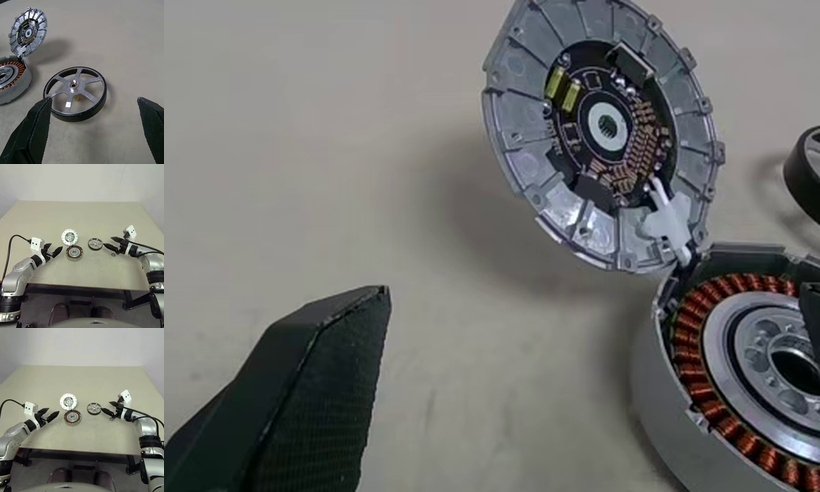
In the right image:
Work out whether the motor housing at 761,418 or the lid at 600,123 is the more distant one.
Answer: Probably the lid.
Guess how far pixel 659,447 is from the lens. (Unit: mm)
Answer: I'd estimate 156 millimetres.
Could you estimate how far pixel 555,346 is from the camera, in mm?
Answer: I'd estimate 184 millimetres.
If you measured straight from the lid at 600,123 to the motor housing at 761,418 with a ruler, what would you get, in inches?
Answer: Estimated: 3.7 inches.
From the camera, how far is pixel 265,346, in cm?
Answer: Roughly 7.4 centimetres from the viewpoint.
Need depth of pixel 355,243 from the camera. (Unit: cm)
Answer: I'd estimate 20.1 centimetres.
